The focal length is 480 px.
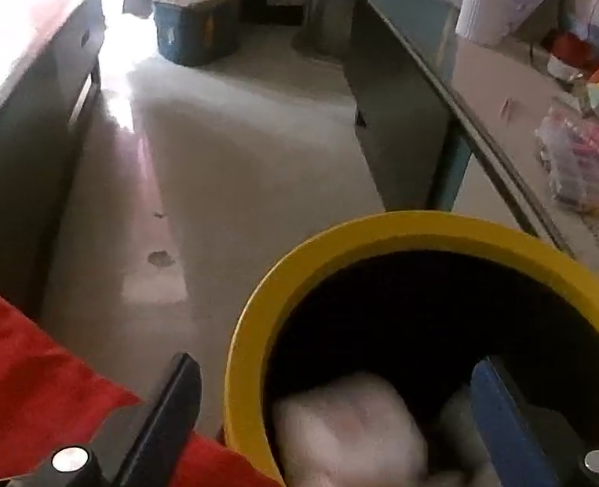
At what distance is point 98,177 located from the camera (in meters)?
1.18

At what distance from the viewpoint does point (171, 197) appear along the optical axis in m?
1.14

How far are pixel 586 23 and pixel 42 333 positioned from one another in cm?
106.1

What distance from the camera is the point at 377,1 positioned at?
102.5cm

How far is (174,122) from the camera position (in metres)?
1.39

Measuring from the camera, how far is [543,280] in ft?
1.04

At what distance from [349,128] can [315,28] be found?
584 mm

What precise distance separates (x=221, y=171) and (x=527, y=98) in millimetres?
783

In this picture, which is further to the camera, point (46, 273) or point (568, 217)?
point (46, 273)

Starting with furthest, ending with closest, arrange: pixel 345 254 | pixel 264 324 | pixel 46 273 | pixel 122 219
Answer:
pixel 122 219
pixel 46 273
pixel 345 254
pixel 264 324

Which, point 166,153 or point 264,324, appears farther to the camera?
point 166,153

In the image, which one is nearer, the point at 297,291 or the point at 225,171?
the point at 297,291

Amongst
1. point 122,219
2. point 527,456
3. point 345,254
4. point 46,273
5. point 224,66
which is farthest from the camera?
point 224,66

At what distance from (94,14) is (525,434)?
4.941 ft

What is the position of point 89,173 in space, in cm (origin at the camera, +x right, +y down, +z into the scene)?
(-56.2, -18.5, 119.1)

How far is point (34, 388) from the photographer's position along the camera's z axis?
15.7 cm

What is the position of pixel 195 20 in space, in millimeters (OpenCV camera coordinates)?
(-379, -783, 1548)

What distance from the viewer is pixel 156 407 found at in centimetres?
9.2

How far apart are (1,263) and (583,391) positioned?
772 millimetres

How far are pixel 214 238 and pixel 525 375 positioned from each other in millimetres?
814

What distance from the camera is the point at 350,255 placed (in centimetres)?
31.3

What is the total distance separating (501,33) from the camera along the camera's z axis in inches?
34.17

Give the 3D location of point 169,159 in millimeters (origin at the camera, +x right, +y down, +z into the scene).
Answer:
(-353, -226, 1256)
